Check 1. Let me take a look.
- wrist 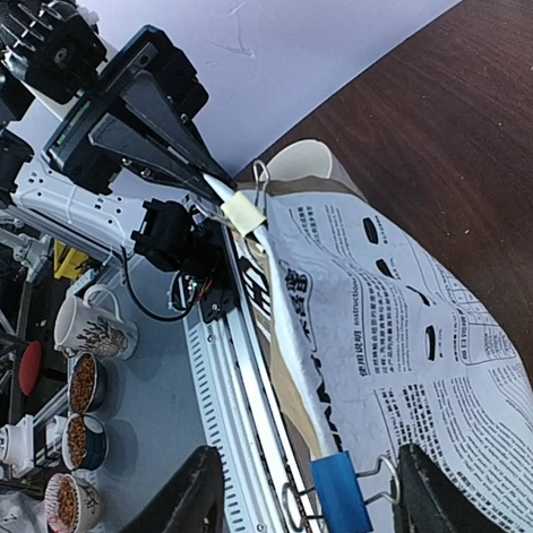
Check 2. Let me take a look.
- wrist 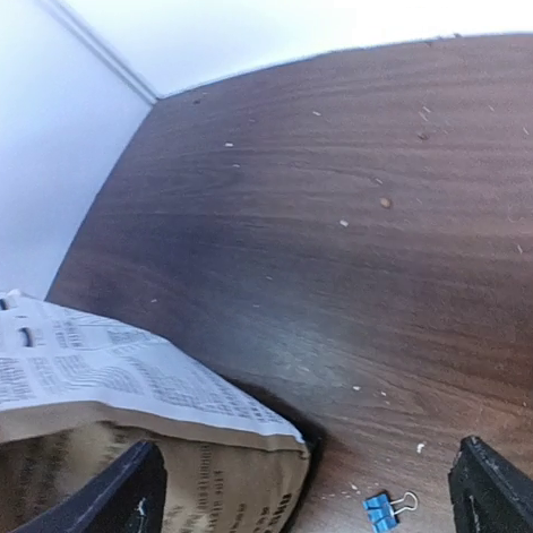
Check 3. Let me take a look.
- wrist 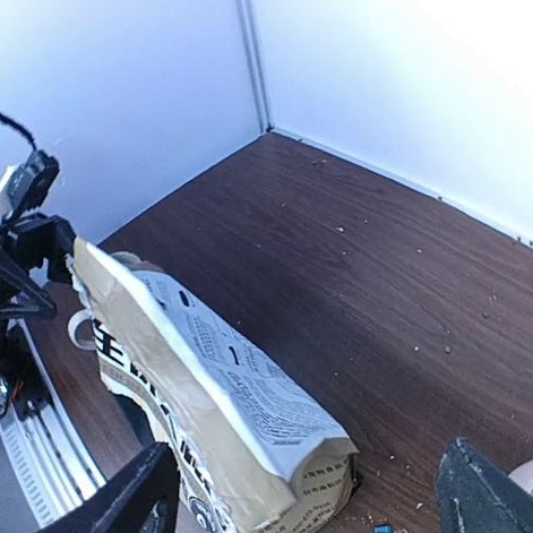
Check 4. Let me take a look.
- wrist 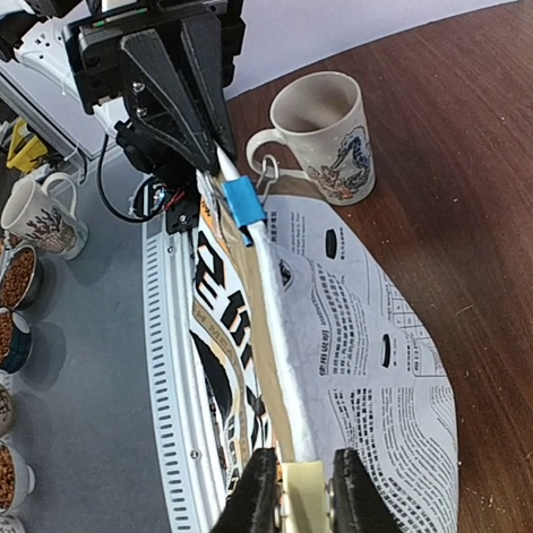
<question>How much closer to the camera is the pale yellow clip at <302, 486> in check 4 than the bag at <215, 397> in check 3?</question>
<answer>95 millimetres.</answer>
